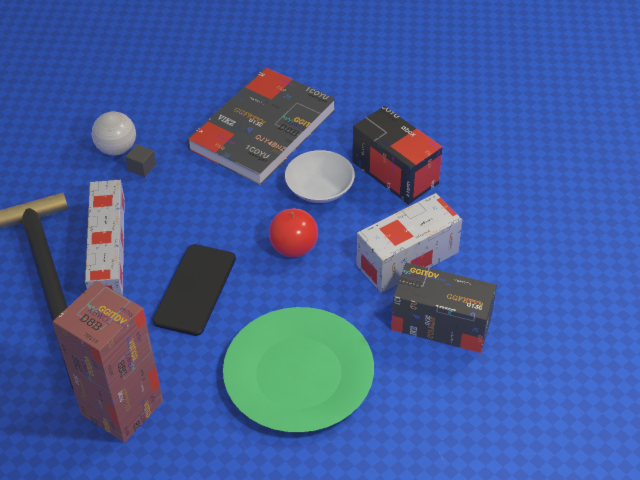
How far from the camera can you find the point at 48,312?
153.1cm

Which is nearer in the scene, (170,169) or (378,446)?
(378,446)

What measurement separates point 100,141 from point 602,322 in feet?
2.557

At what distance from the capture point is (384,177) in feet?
5.460

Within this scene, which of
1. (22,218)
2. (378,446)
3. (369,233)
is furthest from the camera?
(22,218)

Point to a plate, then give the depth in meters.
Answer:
[298, 369], 1.458 meters

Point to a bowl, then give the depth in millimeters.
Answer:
[319,176], 1690 millimeters

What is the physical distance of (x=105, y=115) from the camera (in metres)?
1.696

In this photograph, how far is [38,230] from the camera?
5.243 feet

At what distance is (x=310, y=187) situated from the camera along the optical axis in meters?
1.675

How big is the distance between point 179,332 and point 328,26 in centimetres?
68.5

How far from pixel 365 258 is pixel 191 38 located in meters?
0.601

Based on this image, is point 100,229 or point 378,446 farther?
point 100,229

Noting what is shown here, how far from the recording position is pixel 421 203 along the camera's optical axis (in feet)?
5.113

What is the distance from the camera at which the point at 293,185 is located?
65.46 inches

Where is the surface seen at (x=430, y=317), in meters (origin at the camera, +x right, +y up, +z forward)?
(0.144, -0.101, 1.455)

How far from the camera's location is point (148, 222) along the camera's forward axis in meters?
1.638

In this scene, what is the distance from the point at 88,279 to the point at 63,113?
0.394 m

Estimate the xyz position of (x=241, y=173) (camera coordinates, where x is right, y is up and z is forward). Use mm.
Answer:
(-119, 101, 1698)
